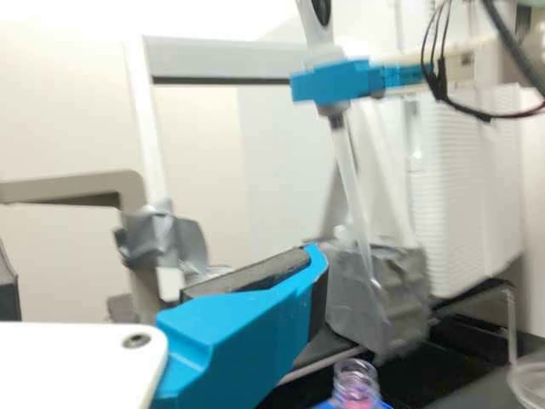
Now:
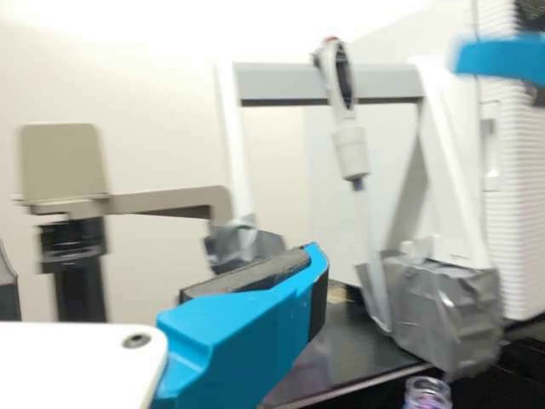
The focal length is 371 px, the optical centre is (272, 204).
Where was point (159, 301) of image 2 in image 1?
[92, 305]
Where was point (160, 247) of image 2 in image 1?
[90, 247]
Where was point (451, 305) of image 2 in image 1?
[380, 286]
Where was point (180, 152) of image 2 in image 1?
[110, 144]
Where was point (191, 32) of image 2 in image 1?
[117, 15]
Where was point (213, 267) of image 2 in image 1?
[127, 262]
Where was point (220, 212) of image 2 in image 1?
[130, 199]
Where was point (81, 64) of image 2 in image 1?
out of view
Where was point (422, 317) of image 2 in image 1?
[354, 300]
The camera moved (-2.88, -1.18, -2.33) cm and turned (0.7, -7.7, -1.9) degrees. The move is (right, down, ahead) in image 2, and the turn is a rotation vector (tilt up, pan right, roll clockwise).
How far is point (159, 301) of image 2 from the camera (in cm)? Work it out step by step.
In image 1: (92, 305)
Lens distortion: small
Without the rotation = (92, 305) rotated by (-0.7, 7.7, 1.9) degrees = (147, 299)
Disparity in x = 147 − 159 = -12 px
Pixels from centre = 147 − 272 = -125 px
Depth = (focal length × move right − pixels from centre × move ahead) ÷ disparity = (371 × (-2.88) − (-125) × (-2.33)) ÷ (-12) = (-1068.48 − 291.25) ÷ (-12) = -1359.73 ÷ (-12) = 113.3 cm
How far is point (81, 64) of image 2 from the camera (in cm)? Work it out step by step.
In image 1: out of view, so can't triangulate
Depth ≈ 108.7 cm
